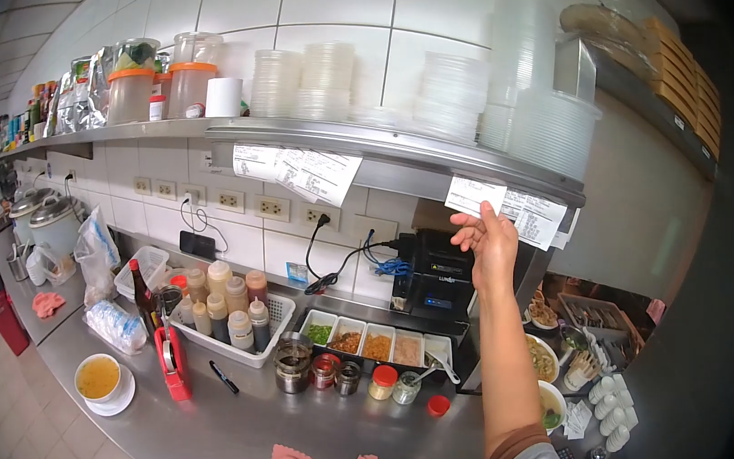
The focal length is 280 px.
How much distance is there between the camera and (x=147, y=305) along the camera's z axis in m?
0.58

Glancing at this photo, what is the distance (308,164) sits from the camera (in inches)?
15.39

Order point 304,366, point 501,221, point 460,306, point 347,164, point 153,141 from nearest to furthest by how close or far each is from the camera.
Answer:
point 501,221 < point 347,164 < point 460,306 < point 304,366 < point 153,141

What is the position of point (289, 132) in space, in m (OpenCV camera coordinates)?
(-0.111, -0.143, 0.380)

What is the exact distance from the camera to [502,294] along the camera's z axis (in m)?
0.31

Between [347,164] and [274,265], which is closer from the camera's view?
[347,164]

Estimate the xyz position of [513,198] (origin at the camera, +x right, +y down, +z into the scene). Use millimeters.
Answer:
(213, -46, 365)

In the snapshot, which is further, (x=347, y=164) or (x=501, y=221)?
(x=347, y=164)

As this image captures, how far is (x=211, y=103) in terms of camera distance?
1.304 feet

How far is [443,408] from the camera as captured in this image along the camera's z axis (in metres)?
0.65

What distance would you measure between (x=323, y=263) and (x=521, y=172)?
612mm

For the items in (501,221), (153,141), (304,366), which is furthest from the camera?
(153,141)

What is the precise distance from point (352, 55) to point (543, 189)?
477mm

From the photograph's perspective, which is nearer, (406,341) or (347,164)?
(347,164)

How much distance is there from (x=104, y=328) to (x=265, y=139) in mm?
818

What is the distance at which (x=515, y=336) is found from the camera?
0.30 meters

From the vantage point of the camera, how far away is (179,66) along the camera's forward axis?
518mm

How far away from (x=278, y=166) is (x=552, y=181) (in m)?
0.41

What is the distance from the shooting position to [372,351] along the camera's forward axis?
77.6 cm

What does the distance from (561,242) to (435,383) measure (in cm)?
50.8

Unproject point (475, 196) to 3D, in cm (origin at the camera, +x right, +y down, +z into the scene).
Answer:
(15.1, -4.5, 36.5)

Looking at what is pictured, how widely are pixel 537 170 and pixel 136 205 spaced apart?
132.2 centimetres

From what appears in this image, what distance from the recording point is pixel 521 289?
0.54m
